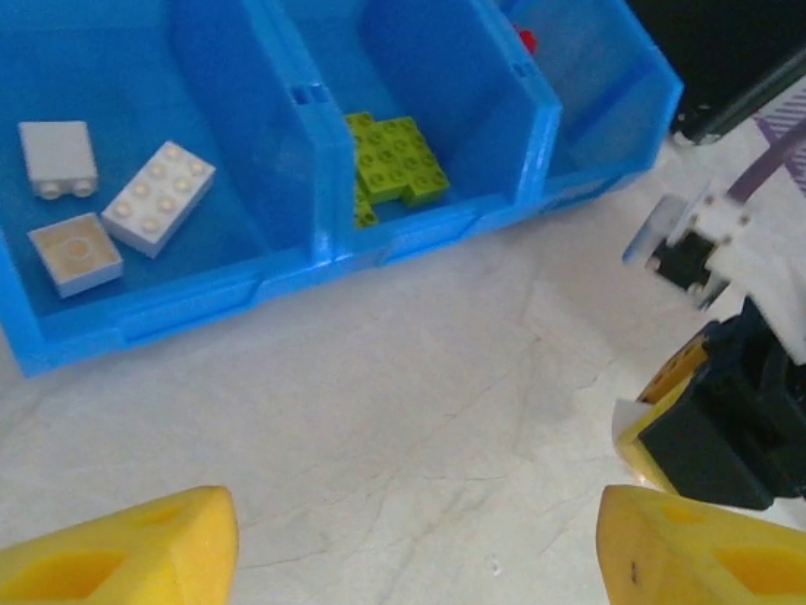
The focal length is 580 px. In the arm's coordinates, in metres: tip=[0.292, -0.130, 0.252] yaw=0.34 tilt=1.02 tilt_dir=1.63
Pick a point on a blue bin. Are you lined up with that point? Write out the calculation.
Blue bin: at (235, 52)
Where the gripper would land if it went straight down: (221, 583)
Error right in the picture ≈ -0.042 m (measured in the arm's xy plane; from this camera angle, the point appears right of the landing spot)
Error up in the picture ≈ 0.256 m
Picture right, in the arm's axes = (cos(yaw), sin(yaw)) = (cos(0.34), sin(0.34)) = (0.943, 0.333)
Picture up, in the arm's axes = (-sin(yaw), cos(yaw)) = (-0.333, 0.943)
Move = error right * picture right + error up * picture up = -0.042 * (0.943, 0.333) + 0.256 * (-0.333, 0.943) = (-0.125, 0.227) m
Goal = tip + move = (0.292, -0.130) + (-0.125, 0.227) = (0.167, 0.097) m
Distance to move = sqrt((-0.125)^2 + 0.227^2) = 0.259 m
Lined up (within 0.02 m)? 0.259 >= 0.02, so no
